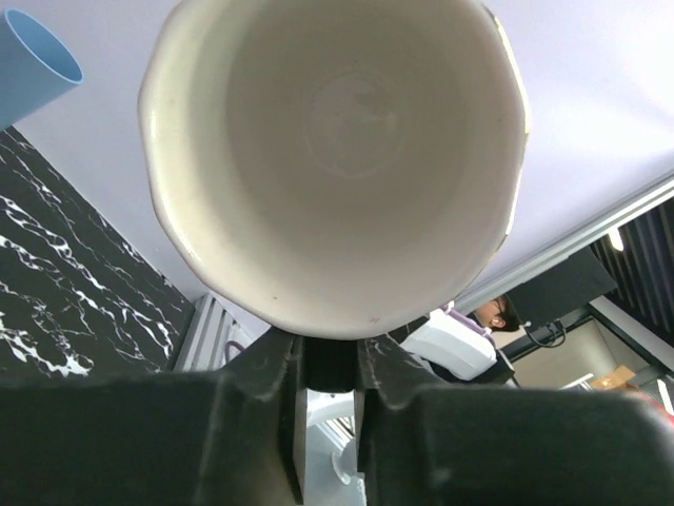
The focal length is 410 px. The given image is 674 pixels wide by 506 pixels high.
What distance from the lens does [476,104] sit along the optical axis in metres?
0.09

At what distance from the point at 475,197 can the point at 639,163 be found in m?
0.84

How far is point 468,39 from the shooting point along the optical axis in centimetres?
7.9

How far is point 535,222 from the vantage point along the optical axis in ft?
2.51

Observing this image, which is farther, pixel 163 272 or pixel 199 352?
pixel 163 272

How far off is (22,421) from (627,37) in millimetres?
851

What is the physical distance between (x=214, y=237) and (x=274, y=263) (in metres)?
0.02

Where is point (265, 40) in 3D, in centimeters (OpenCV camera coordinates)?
(-1.6, -4.8, 9.0)

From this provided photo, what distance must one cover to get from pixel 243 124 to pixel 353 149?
0.096 feet

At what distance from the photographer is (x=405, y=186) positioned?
0.350 ft

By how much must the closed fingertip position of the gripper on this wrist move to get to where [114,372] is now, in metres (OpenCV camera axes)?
(-0.244, 0.108, 0.297)

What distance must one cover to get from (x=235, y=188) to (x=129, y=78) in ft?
1.95

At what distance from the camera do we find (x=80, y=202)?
55.8cm

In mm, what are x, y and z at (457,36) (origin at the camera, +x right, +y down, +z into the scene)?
(23, -43, 80)

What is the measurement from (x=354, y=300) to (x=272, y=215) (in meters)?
0.03

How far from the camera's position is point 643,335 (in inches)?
138.89

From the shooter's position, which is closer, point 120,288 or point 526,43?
point 120,288

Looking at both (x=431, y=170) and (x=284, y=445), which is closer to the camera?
(x=284, y=445)

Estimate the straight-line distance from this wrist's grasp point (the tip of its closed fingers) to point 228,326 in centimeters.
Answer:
62.7

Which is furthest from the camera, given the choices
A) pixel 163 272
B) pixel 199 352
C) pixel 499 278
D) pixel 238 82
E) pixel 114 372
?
pixel 499 278

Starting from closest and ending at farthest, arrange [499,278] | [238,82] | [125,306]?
[238,82] → [125,306] → [499,278]

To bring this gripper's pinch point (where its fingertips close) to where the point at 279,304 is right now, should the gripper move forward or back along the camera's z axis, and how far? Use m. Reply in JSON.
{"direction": "back", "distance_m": 0.048}

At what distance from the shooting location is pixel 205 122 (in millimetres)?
97

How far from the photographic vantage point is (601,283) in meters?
0.89

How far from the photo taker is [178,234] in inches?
3.83

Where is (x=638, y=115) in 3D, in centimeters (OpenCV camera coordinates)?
(51.5, -24.2, 69.6)

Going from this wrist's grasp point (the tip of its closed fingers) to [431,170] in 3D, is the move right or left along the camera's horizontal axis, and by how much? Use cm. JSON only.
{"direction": "right", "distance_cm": 2.5}
